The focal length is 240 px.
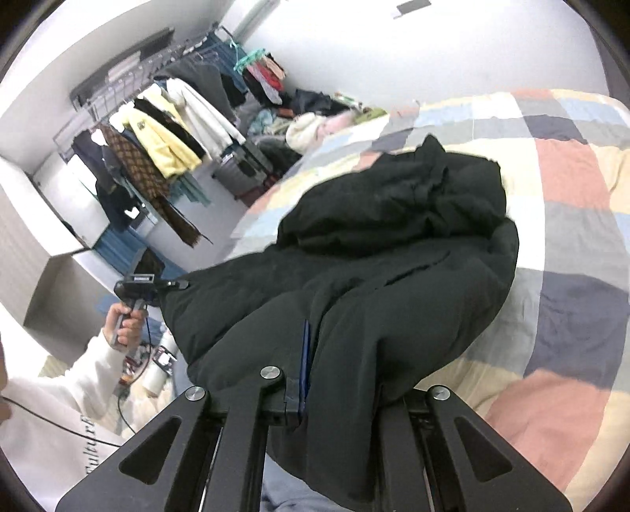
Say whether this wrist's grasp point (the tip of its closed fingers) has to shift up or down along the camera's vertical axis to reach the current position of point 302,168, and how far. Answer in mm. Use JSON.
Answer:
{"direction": "up", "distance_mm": 526}

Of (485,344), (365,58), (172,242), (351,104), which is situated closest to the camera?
(485,344)

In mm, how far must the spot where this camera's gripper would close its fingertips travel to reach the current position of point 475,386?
225

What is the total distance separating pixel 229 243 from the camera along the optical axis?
3.663 ft

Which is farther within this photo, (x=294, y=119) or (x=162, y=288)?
(x=294, y=119)

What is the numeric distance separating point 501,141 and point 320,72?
1950mm

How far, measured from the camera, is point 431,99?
1437 mm

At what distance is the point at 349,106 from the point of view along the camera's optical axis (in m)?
1.843

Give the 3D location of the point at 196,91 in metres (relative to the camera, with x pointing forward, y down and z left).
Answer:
(1.202, -1.174, 0.799)

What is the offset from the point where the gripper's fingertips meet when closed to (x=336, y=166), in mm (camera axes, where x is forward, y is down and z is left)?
(798, -430, -93)

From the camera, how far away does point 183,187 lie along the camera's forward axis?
1684mm

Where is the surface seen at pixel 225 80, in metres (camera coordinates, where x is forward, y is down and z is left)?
(1.701, -1.740, 0.834)

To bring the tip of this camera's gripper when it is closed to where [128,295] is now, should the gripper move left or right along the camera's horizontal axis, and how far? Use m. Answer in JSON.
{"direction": "left", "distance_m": 0.383}

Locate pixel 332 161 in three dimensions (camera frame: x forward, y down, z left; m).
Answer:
(1.000, -0.451, -0.083)

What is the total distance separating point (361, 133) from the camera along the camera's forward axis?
3.369 ft

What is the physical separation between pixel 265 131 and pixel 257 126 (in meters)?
0.110

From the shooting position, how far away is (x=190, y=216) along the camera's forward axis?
221.3cm

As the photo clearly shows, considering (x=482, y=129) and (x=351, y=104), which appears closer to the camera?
(x=482, y=129)

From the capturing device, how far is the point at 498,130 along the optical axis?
46.3 centimetres

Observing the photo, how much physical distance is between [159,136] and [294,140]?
1.227 metres

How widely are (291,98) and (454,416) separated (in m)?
2.590

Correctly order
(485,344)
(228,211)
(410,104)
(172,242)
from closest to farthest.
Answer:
(485,344) → (410,104) → (172,242) → (228,211)

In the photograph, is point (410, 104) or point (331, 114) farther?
point (331, 114)

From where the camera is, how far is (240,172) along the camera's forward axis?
2069mm

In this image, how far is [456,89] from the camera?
123.5 cm

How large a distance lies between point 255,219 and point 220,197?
5.226ft

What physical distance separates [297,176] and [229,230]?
1.644m
